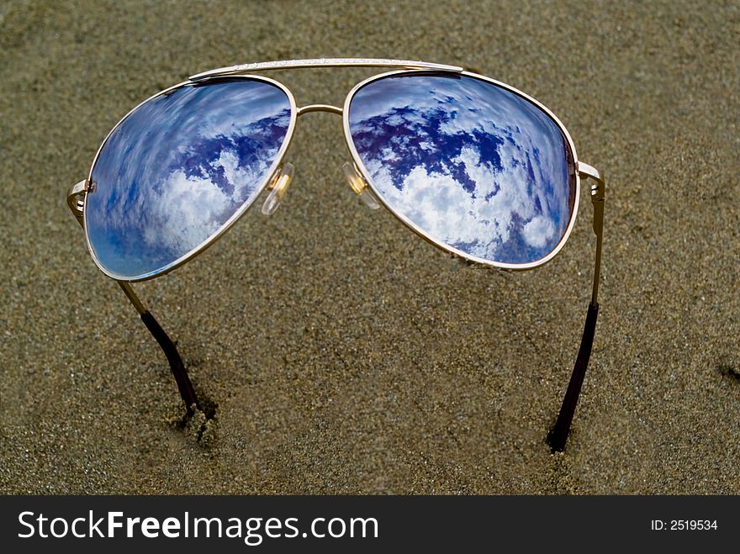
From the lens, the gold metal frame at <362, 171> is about 11.4in away.
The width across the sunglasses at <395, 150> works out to 5.6in.
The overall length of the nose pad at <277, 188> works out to 0.6in.
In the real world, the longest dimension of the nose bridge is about 0.5in.
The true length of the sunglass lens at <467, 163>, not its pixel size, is 2.6in.
